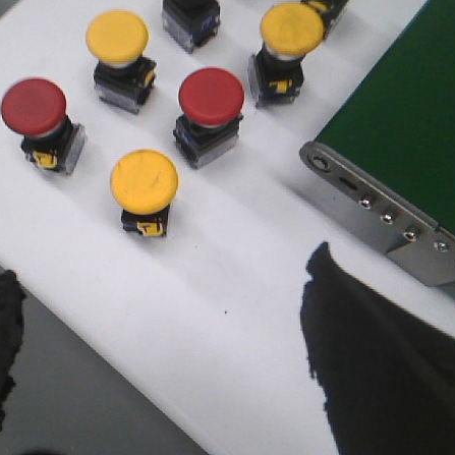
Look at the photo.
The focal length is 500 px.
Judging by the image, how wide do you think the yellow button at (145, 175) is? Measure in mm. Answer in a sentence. The span of the yellow button at (145, 175) from edge to edge is 37 mm.
